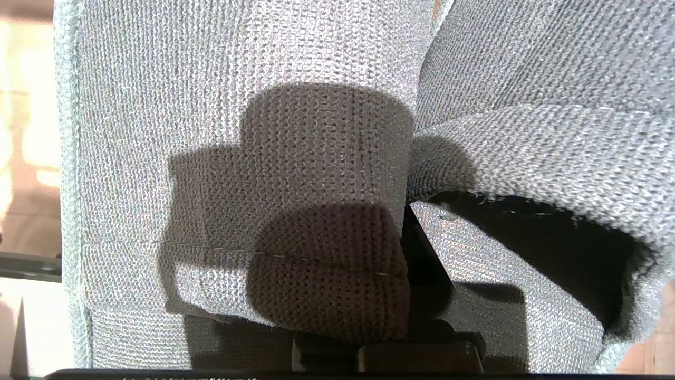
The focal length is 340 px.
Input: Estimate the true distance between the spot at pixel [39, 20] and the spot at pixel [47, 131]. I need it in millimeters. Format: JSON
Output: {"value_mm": 183}
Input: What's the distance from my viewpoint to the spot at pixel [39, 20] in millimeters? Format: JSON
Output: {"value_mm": 555}
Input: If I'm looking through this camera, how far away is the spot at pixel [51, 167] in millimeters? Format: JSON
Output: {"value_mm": 551}
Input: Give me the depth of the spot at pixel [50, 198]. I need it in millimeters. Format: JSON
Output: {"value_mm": 550}
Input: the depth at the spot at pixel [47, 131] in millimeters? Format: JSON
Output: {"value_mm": 553}
